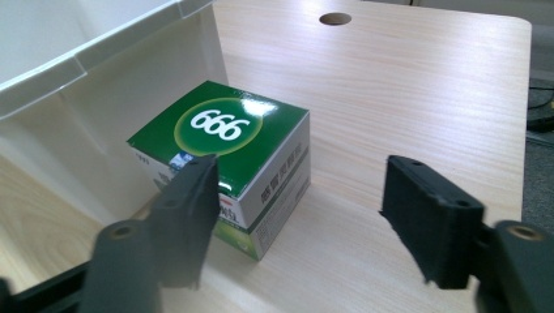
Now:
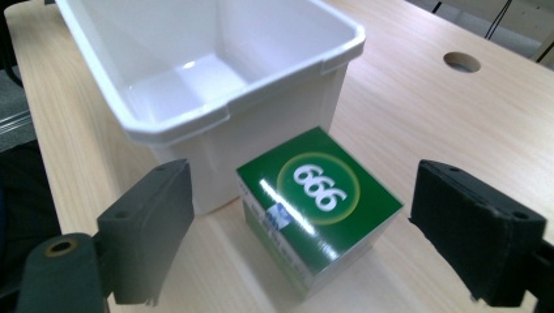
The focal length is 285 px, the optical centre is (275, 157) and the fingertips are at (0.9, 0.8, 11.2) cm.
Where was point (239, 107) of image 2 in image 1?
[96, 62]
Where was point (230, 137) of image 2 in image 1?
[106, 107]
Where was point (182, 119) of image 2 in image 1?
[17, 80]
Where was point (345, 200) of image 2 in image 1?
[250, 124]
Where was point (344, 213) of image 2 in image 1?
[251, 135]
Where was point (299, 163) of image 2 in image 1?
[194, 113]
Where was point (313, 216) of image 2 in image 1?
[220, 148]
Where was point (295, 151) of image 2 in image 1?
[188, 106]
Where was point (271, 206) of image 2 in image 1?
[173, 157]
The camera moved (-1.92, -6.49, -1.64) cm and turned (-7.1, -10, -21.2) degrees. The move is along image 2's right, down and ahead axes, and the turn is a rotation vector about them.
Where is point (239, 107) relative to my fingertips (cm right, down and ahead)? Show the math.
Match in image 1: (96, 62)
Lens distortion: small
With the camera's turn undone = (96, 62) rotated by (7.1, 10, 21.2) degrees = (200, -19)
Disparity in y = -19 - 107 = -126 px
Pixels from centre = -19 - 157 = -176 px
Depth = (focal length * move down - pixels from centre * move ahead) / disparity = (285 * (-6.49) - (-176) * (-1.64)) / (-126) = (-1849.65 - 288.64) / (-126) = -2138.29 / (-126) = 17.0 cm
Right of the camera = (x - centre x) * depth / focal length = (239 - 275) * 17.0 / 285 = -2.1 cm
Down from the camera = (y - centre y) * depth / focal length = (107 - 157) * 17.0 / 285 = -3.0 cm
Offset = (right, down, depth) - fingertips = (-2.1, -3.0, 17.0) - (0.9, 0.8, 11.2) = (-3.0, -3.8, 5.8) cm
Between the fingers? no
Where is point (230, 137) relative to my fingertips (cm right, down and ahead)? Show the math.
Match in image 1: (106, 107)
Lens distortion: small
With the camera's turn undone = (106, 107) rotated by (7.1, 10, 21.2) degrees = (195, 28)
Disparity in y = 28 - 137 = -109 px
Pixels from centre = 28 - 157 = -129 px
Depth = (focal length * move down - pixels from centre * move ahead) / disparity = (285 * (-6.49) - (-129) * (-1.64)) / (-109) = (-1849.65 - 211.56) / (-109) = -2061.21 / (-109) = 18.9 cm
Right of the camera = (x - centre x) * depth / focal length = (230 - 275) * 18.9 / 285 = -3.0 cm
Down from the camera = (y - centre y) * depth / focal length = (137 - 157) * 18.9 / 285 = -1.3 cm
Offset = (right, down, depth) - fingertips = (-3.0, -1.3, 18.9) - (0.9, 0.8, 11.2) = (-3.9, -2.1, 7.7) cm
Between the fingers? no
